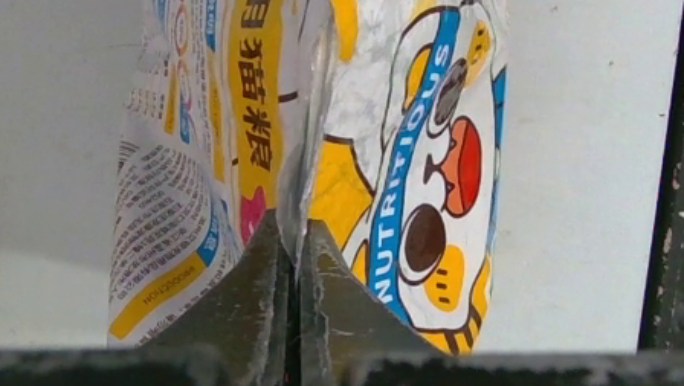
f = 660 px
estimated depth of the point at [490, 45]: 0.235m.
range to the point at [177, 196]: 0.254m.
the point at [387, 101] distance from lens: 0.172m.
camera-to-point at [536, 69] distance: 0.385m.
